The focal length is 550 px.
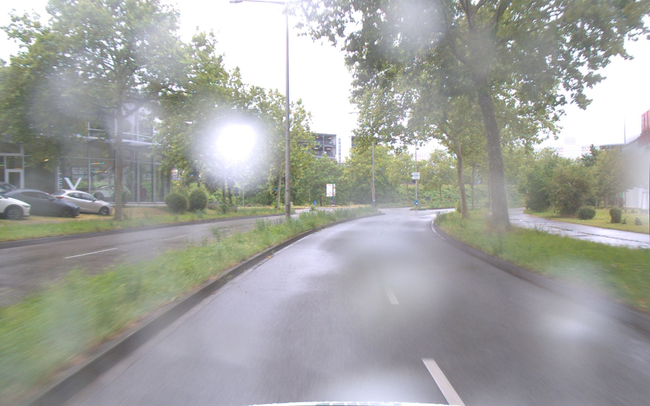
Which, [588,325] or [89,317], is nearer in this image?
[89,317]

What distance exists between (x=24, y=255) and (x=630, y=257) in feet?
49.4

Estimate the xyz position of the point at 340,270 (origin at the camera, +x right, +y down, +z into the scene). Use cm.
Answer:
(23, 147, 1197)

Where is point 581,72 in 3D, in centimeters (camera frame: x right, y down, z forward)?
(923, -445, 2008)

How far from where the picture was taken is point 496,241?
686 inches

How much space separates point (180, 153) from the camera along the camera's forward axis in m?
38.3

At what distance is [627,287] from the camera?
27.3 feet

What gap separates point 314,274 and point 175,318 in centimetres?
470

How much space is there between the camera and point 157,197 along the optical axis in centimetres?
5006

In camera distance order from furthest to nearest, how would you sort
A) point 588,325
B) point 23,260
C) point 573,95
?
1. point 573,95
2. point 23,260
3. point 588,325

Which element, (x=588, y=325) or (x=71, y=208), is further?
(x=71, y=208)

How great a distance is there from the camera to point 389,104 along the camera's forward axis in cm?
3526

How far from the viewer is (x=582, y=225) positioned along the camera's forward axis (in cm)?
2866

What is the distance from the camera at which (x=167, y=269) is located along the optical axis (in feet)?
28.9

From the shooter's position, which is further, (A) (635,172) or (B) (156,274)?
(A) (635,172)

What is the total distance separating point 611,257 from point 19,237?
56.5 ft

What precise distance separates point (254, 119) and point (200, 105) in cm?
1154

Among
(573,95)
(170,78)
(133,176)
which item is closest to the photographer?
(573,95)

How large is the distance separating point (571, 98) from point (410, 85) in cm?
1172

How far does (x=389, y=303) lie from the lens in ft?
27.1

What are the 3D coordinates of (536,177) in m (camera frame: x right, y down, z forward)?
(18.11, -1.89, 48.08)

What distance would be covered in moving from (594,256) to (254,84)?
109ft

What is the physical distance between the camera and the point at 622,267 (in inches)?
418
